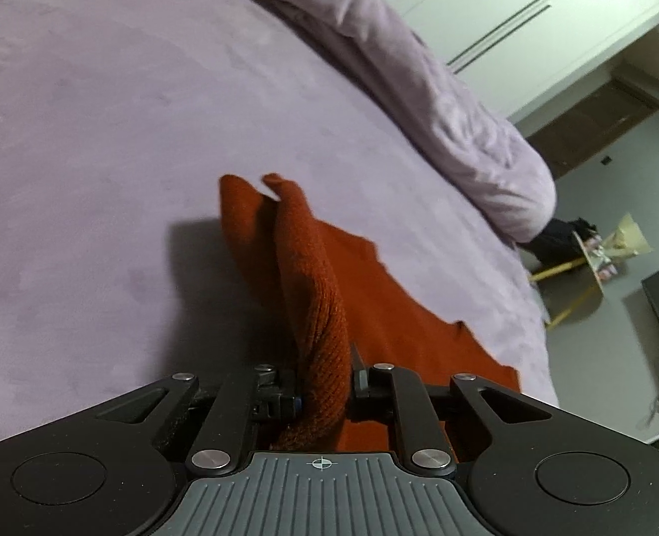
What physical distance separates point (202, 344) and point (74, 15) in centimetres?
33.1

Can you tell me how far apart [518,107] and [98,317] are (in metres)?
2.265

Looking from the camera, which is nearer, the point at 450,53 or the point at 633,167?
the point at 450,53

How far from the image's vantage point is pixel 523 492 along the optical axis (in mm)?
49

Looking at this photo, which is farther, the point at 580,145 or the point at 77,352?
the point at 580,145

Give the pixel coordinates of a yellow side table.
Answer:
(560, 269)

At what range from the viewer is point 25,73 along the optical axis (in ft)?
0.569

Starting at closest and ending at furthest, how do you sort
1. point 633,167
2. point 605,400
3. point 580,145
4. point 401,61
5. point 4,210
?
point 4,210
point 401,61
point 605,400
point 633,167
point 580,145

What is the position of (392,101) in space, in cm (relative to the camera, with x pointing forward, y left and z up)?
(70.7, -13.1, 34.3)

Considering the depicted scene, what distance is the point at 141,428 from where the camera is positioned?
6.5cm

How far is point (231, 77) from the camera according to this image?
367 mm

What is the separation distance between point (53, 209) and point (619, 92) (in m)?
4.095

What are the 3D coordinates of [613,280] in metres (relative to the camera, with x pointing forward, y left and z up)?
(1.779, -1.730, -0.089)

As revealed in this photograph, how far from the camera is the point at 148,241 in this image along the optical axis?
205mm

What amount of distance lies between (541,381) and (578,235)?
1636 mm

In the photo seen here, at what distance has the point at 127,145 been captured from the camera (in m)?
0.224

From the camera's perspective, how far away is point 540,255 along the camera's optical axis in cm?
210.5

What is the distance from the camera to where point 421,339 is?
0.339 m
